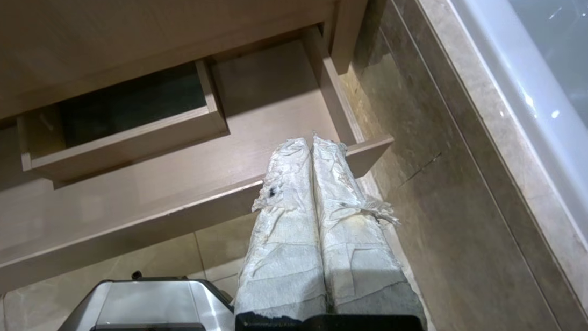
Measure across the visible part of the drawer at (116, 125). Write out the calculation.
Physical size ≈ 41.9 cm
Endpoints: (21, 156), (214, 95)
Size in pixels = sqrt((214 - 21)^2 + (156 - 95)^2) = 202 px
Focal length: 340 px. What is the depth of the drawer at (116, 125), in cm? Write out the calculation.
Distance = focal length * physical size / size in pixels = 340 * 41.9 / 202 = 70.5 cm
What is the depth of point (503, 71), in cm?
47.1
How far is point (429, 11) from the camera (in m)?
0.524
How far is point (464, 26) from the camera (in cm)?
50.8
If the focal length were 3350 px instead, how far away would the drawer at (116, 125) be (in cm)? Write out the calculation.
Distance = focal length * physical size / size in pixels = 3350 * 41.9 / 202 = 694.9 cm
